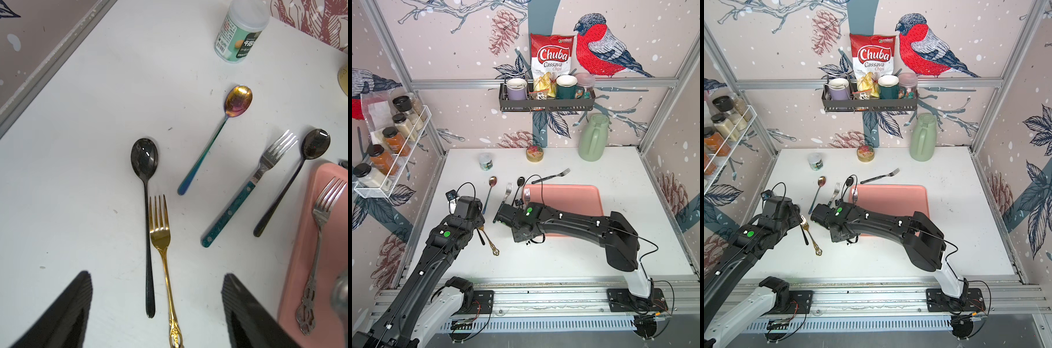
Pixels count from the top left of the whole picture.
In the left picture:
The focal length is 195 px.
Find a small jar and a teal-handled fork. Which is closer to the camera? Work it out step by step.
Small jar: at (239, 32), depth ≈ 32.0 cm
Teal-handled fork: at (235, 206), depth ≈ 27.8 cm
Comparison: 27.8 < 32.0
Closer: teal-handled fork
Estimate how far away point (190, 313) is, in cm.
23.9
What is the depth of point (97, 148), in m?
0.288
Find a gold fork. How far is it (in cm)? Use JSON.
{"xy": [159, 235], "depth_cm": 25.9}
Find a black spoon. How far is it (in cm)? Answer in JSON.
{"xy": [145, 156], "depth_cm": 27.2}
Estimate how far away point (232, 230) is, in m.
0.276
